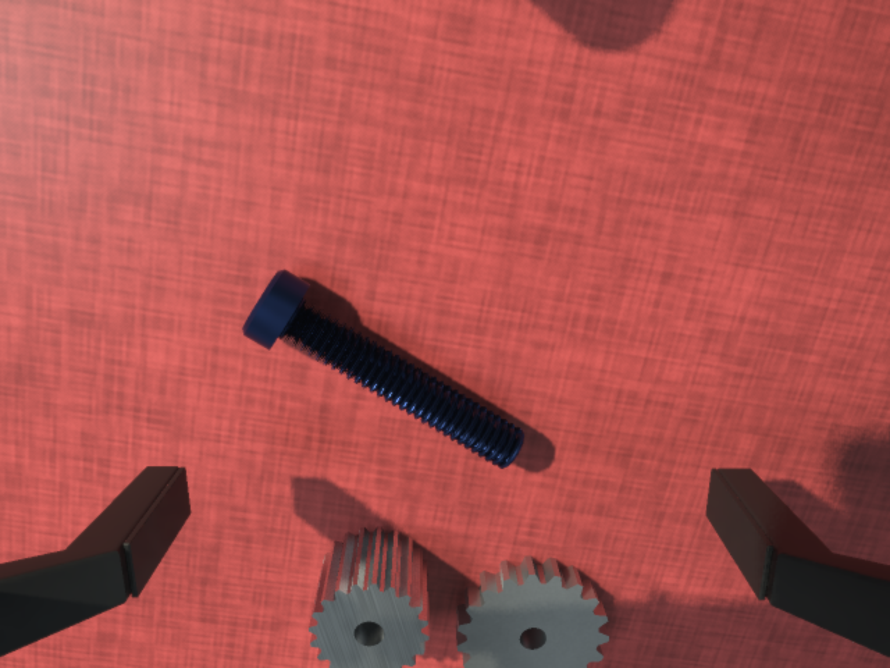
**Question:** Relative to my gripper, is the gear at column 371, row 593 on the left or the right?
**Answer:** Left.

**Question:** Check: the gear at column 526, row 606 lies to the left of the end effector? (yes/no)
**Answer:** No.

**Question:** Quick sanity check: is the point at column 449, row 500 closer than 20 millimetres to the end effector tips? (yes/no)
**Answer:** No.

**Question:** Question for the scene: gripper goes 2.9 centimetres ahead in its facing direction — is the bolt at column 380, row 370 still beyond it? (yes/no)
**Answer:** No.

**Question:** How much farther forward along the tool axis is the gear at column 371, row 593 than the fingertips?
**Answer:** Approximately 0.008 metres.

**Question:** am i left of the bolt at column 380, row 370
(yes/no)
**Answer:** No.

